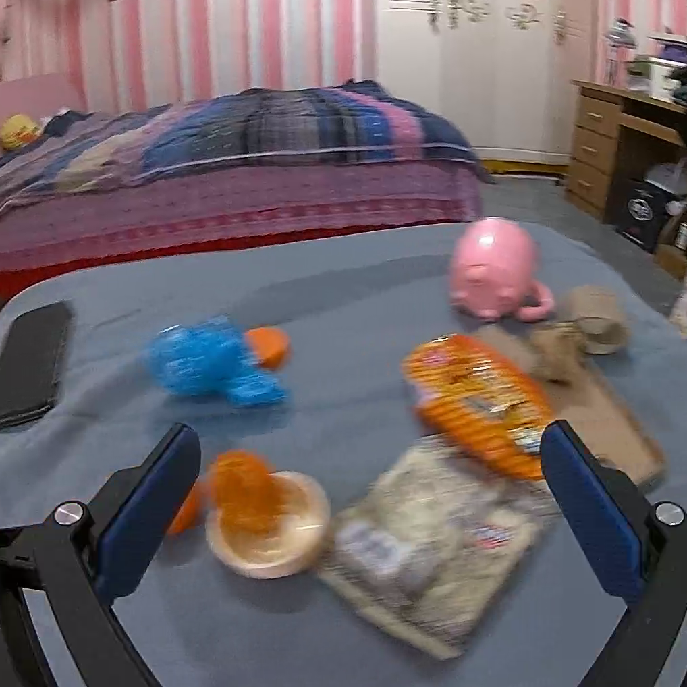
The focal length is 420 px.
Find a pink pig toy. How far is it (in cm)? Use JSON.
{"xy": [493, 270], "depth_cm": 33.7}
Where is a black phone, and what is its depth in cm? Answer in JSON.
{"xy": [26, 364], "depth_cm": 28.1}
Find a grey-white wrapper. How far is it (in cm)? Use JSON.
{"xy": [429, 550], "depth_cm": 18.4}
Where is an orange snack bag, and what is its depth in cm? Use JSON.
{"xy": [476, 401], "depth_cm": 23.8}
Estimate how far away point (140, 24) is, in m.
2.186
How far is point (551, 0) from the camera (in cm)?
202.6
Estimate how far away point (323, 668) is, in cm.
13.8
